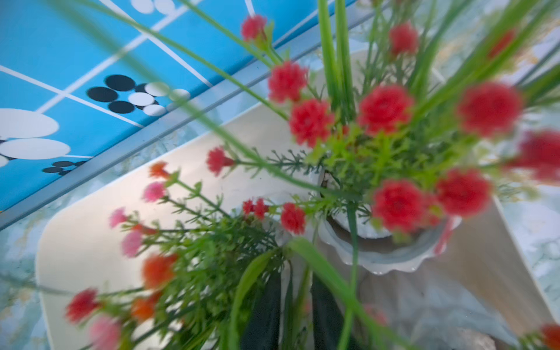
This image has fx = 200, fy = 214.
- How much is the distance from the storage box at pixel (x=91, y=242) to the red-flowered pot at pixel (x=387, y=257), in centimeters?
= 29.6
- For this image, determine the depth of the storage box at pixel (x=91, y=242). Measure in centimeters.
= 21.7
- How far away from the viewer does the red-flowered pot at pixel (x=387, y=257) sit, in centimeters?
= 11.3
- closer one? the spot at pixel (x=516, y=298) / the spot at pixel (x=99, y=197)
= spot at pixel (x=516, y=298)
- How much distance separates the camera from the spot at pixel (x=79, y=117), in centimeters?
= 22.0
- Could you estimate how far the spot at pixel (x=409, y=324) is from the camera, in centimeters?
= 11.5
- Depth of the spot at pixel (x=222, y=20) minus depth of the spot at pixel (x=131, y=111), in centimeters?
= -5.6
